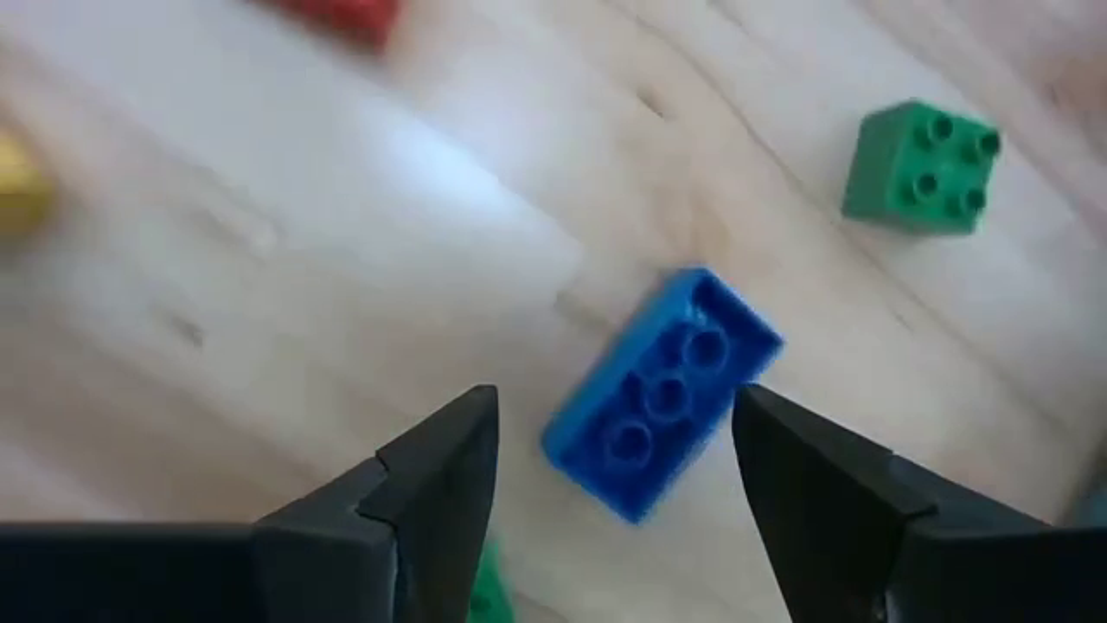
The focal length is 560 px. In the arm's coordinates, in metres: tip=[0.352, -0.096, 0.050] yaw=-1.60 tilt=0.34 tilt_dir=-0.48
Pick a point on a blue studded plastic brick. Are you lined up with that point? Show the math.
Blue studded plastic brick: at (635, 423)
Where the gripper would land: (570, 368)
Offset right in the image ~ 0.016 m
Offset up in the image ~ -0.014 m
Image right, in the arm's axes = (cos(yaw), sin(yaw)) = (cos(-1.60), sin(-1.60)) = (-0.029, -1.000)
Image up, in the arm's axes = (-sin(yaw), cos(yaw)) = (1.000, -0.029)
Move = offset right * image right + offset up * image up = 0.016 * (-0.029, -1.000) + (-0.014) * (1.000, -0.029) = (-0.014, -0.016) m
Goal = tip + move = (0.352, -0.096) + (-0.014, -0.016) = (0.338, -0.112) m
Distance to move = sqrt((-0.014)**2 + (-0.016)**2) = 0.021 m
Lined up (within 0.02 m)? 0.021 >= 0.02, so no
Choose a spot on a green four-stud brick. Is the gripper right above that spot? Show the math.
Green four-stud brick: at (927, 149)
Where the gripper would land: (570, 368)
Offset right in the image ~ 0.097 m
Offset up in the image ~ 0.061 m
Image right, in the arm's axes = (cos(yaw), sin(yaw)) = (cos(-1.60), sin(-1.60)) = (-0.029, -1.000)
Image up, in the arm's axes = (-sin(yaw), cos(yaw)) = (1.000, -0.029)
Move = offset right * image right + offset up * image up = 0.097 * (-0.029, -1.000) + 0.061 * (1.000, -0.029) = (0.058, -0.099) m
Goal = tip + move = (0.352, -0.096) + (0.058, -0.099) = (0.410, -0.195) m
Distance to move = sqrt(0.058**2 + (-0.099)**2) = 0.115 m
Lined up (within 0.02 m)? 0.115 >= 0.02, so no
